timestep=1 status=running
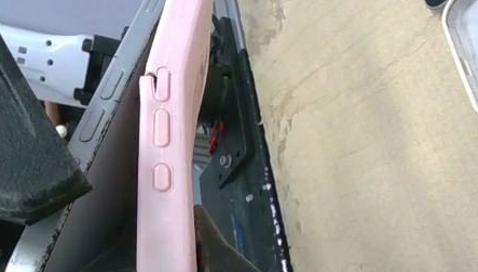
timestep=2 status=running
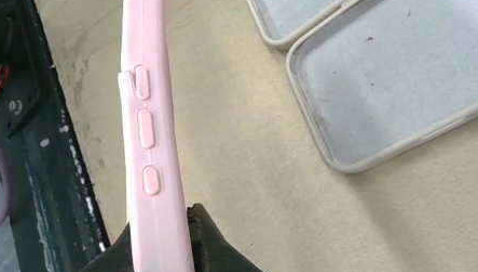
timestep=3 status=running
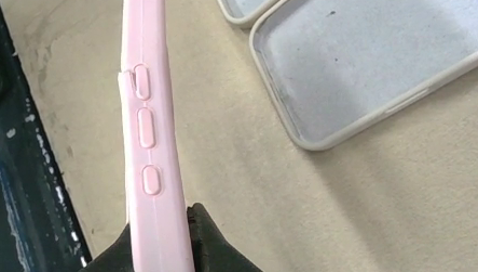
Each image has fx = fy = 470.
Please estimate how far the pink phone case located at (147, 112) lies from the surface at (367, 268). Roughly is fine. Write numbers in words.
fifteen centimetres
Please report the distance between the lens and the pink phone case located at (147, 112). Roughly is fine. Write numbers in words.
eleven centimetres
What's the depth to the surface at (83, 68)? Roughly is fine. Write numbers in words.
thirty-four centimetres
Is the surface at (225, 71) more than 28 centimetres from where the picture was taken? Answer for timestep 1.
yep
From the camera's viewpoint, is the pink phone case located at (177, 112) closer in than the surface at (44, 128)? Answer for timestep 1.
nope
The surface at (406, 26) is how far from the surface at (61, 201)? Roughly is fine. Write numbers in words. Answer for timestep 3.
twenty-six centimetres
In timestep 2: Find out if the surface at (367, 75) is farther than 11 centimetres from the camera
yep
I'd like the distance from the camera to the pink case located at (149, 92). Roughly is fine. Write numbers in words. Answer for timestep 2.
eleven centimetres
